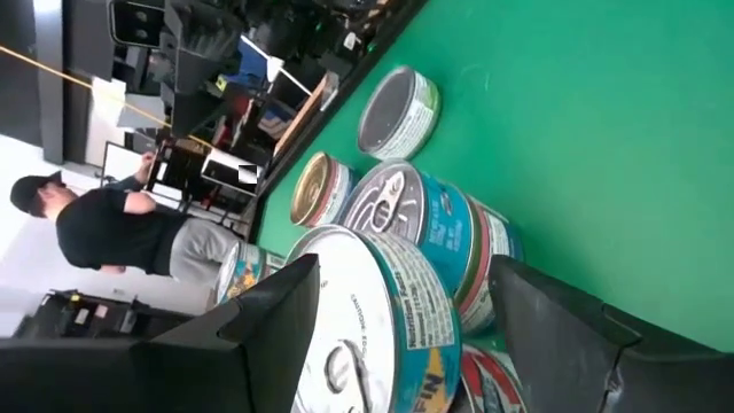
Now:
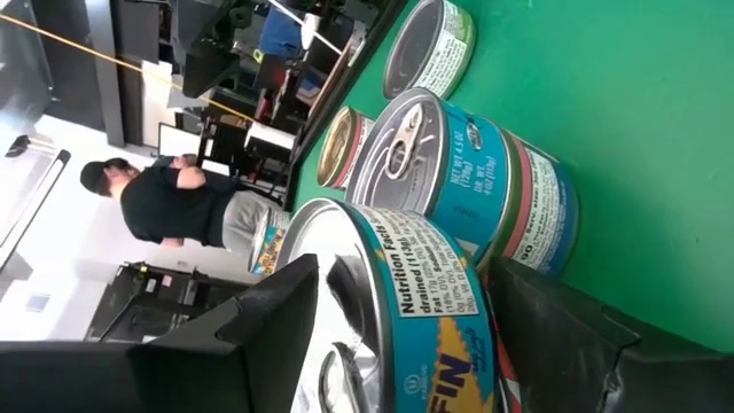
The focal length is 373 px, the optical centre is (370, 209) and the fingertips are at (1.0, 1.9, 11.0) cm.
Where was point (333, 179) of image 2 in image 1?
[307, 219]
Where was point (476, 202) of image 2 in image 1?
[448, 257]
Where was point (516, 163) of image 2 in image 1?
[477, 225]
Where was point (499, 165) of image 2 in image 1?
[465, 227]
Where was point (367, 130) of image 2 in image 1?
[342, 177]
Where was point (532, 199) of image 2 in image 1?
[489, 254]
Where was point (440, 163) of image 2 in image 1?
[422, 225]
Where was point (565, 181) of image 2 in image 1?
[514, 238]
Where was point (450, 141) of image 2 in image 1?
[429, 208]
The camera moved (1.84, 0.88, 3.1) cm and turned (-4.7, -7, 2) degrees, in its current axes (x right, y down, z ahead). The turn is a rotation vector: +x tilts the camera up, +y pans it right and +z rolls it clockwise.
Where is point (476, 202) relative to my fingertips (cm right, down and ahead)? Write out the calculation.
Match in image 1: (448, 257)
Lens distortion: small
With the camera's turn undone = (448, 257) rotated by (4.7, 7, -2) degrees = (497, 224)
Disparity in y = 224 - 202 = 22 px
Pixels from centre = 224 - 209 = 15 px
Depth = (focal length × move down - pixels from centre × move ahead) / disparity = (373 × 0.88 - 15 × 3.1) / 22 = (328.24 - 46.5) / 22 = 281.74 / 22 = 12.8 cm
Right of the camera = (x - centre x) × depth / focal length = (476 - 370) × 12.8 / 373 = 3.6 cm
Down from the camera = (y - centre y) × depth / focal length = (202 - 209) × 12.8 / 373 = -0.2 cm
From the fingertips = (right, down, depth) - fingertips = (3.6, -0.2, 12.8) - (1.0, 1.9, 11.0) = (2.6, -2.1, 1.8) cm
Between the fingers? no
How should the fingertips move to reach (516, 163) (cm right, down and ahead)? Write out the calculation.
Match in image 1: (477, 225)
Lens distortion: small
With the camera's turn undone = (477, 225) rotated by (4.7, 7, -2) degrees = (528, 190)
Disparity in y = 190 - 163 = 27 px
Pixels from centre = 190 - 209 = -19 px
Depth = (focal length × move down - pixels from centre × move ahead) / disparity = (373 × 0.88 - (-19) × 3.1) / 27 = (328.24 - (-58.9)) / 27 = 387.14 / 27 = 14.3 cm
Right of the camera = (x - centre x) × depth / focal length = (516 - 370) × 14.3 / 373 = 5.6 cm
Down from the camera = (y - centre y) × depth / focal length = (163 - 209) × 14.3 / 373 = -1.8 cm
From the fingertips = (right, down, depth) - fingertips = (5.6, -1.8, 14.3) - (1.0, 1.9, 11.0) = (4.6, -3.7, 3.3) cm
Between the fingers? no
